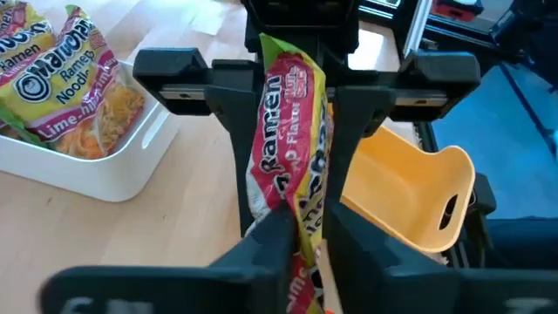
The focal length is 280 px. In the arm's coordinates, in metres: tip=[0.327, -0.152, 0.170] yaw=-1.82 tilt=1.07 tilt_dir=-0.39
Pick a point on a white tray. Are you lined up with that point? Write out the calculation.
White tray: pixel (109, 179)
Going straight down, the gripper lands at: (243, 310)
Error right in the image ≈ -0.125 m
Error up in the image ≈ 0.080 m
Image right, in the arm's axes = (cos(yaw), sin(yaw)) = (cos(-1.82), sin(-1.82)) = (-0.247, -0.969)
Image up, in the arm's axes = (-sin(yaw), cos(yaw)) = (0.969, -0.247)
Move = error right * image right + error up * image up = -0.125 * (-0.247, -0.969) + 0.080 * (0.969, -0.247) = (0.108, 0.101) m
Goal = tip + move = (0.327, -0.152) + (0.108, 0.101) = (0.435, -0.051) m
Length of the move = sqrt(0.108^2 + 0.101^2) = 0.148 m
Lined up (within 0.02 m)? 0.148 >= 0.02, so no
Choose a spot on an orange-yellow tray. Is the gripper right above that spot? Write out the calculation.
Orange-yellow tray: pixel (407, 188)
Going straight down, the gripper lands at: (243, 310)
Error right in the image ≈ 0.189 m
Error up in the image ≈ 0.142 m
Image right, in the arm's axes = (cos(yaw), sin(yaw)) = (cos(-1.82), sin(-1.82)) = (-0.247, -0.969)
Image up, in the arm's axes = (-sin(yaw), cos(yaw)) = (0.969, -0.247)
Move = error right * image right + error up * image up = 0.189 * (-0.247, -0.969) + 0.142 * (0.969, -0.247) = (0.091, -0.218) m
Goal = tip + move = (0.327, -0.152) + (0.091, -0.218) = (0.418, -0.370) m
Length of the move = sqrt(0.091^2 + (-0.218)^2) = 0.236 m
Lined up (within 0.02 m)? 0.236 >= 0.02, so no
